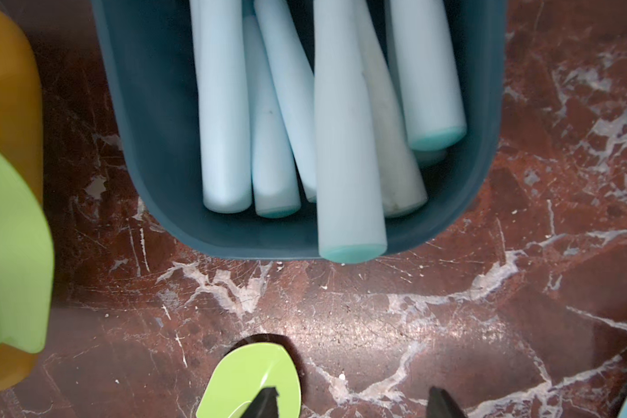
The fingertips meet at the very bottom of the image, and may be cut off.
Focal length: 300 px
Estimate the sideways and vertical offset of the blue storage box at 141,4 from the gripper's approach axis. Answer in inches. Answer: Move the gripper 4 inches to the left and 4 inches up.
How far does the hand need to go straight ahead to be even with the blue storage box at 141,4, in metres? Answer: 0.12 metres from the fingertips.
